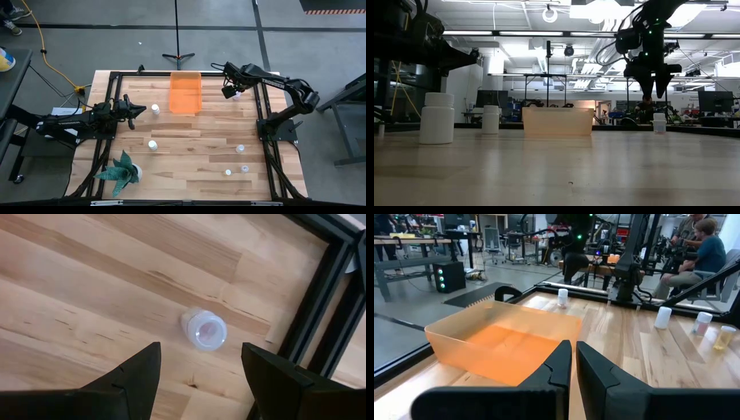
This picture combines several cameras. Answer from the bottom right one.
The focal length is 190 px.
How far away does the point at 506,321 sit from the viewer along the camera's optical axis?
0.48 metres

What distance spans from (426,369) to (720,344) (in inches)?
25.64

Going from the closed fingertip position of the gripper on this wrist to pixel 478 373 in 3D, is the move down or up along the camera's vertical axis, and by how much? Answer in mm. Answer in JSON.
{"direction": "down", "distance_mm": 79}

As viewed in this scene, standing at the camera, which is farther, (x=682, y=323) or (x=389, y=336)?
(x=389, y=336)

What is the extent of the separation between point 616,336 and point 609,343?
0.05 meters

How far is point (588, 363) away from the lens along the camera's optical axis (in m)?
0.07

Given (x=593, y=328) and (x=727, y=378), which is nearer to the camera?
(x=727, y=378)

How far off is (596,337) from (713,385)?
247mm

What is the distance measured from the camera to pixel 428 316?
2.50m

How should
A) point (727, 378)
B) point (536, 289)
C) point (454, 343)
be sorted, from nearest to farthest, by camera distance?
point (454, 343)
point (727, 378)
point (536, 289)

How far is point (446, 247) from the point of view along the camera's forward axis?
365.9 cm

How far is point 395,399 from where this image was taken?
10.52 inches

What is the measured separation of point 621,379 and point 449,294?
378.2cm

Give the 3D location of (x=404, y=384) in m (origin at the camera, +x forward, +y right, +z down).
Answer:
(0.293, -0.247, 0.105)

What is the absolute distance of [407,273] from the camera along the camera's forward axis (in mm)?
3594

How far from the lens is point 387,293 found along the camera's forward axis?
9.721 ft

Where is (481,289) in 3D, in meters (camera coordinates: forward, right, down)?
(3.680, -1.536, -0.582)

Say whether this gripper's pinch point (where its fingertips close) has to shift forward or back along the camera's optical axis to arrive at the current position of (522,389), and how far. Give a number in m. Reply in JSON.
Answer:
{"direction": "back", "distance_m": 0.074}

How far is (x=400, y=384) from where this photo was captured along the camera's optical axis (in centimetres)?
29.2

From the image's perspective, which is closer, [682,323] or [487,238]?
[682,323]

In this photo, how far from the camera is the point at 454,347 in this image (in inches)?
12.28

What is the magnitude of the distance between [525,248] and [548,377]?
5.48 metres

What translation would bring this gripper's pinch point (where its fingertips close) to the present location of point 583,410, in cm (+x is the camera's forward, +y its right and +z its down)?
(16.6, 2.7, 11.9)

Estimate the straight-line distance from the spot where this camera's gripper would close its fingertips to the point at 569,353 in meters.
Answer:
0.02

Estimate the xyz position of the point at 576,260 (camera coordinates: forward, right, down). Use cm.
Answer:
(48.1, 4.8, -15.0)

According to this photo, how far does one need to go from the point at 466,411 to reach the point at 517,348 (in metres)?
0.38

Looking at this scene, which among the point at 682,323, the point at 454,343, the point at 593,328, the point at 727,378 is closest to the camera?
the point at 454,343
